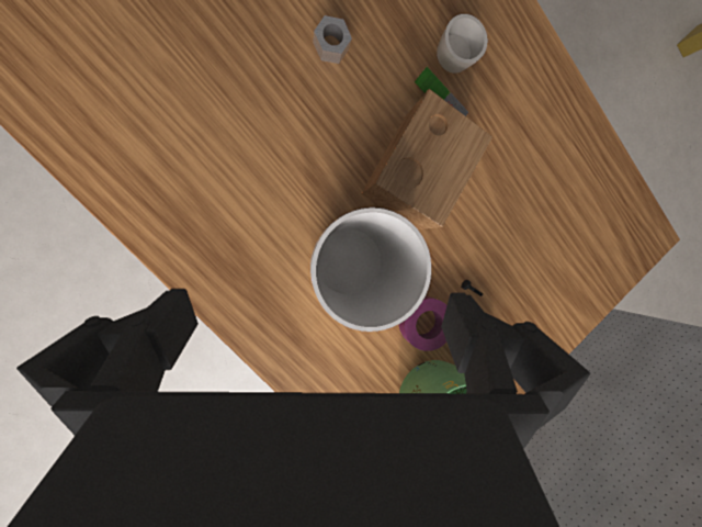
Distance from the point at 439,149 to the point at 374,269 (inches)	5 inches
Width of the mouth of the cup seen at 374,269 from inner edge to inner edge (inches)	3 inches
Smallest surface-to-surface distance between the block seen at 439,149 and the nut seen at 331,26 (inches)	3 inches
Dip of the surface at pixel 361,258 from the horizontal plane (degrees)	0 degrees
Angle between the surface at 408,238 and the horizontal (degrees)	88 degrees
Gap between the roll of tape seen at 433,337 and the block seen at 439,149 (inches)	3 inches
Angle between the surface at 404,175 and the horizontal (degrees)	0 degrees
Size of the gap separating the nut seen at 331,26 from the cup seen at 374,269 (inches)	6 inches
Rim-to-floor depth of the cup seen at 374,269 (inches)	4 inches
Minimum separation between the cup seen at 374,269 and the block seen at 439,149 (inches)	1 inch
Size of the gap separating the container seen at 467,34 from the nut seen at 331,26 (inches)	4 inches
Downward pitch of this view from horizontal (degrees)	79 degrees
